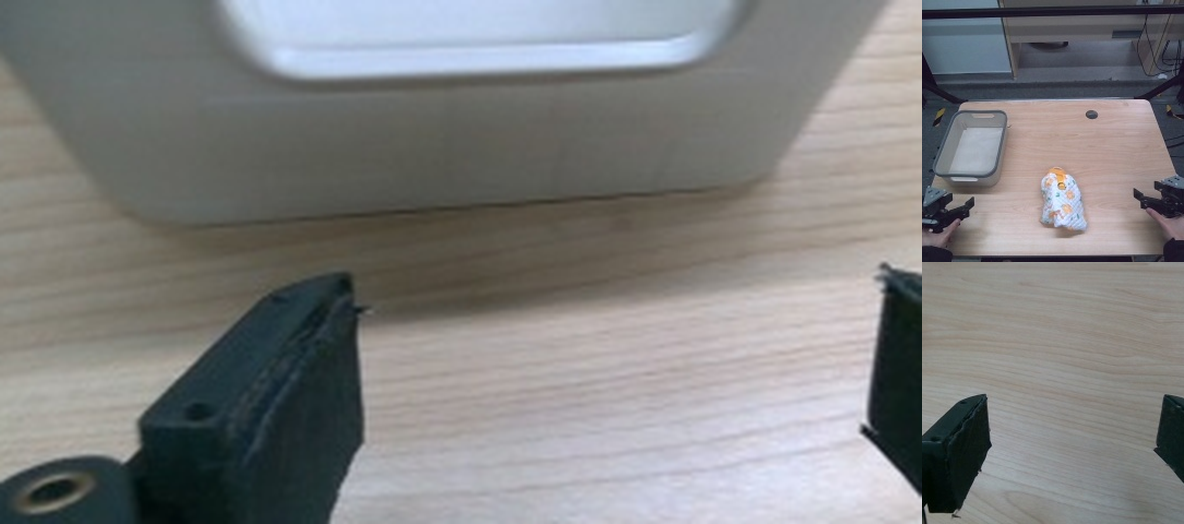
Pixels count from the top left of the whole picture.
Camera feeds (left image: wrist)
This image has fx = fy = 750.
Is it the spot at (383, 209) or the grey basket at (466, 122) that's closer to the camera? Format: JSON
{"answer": "grey basket at (466, 122)"}

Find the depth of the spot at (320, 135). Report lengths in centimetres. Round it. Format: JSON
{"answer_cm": 15}

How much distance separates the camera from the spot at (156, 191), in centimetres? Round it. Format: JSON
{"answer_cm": 16}

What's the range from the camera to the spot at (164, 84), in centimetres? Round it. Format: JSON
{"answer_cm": 13}

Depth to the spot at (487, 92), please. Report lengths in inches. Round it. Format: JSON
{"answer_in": 6}

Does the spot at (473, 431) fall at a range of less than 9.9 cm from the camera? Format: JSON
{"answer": false}

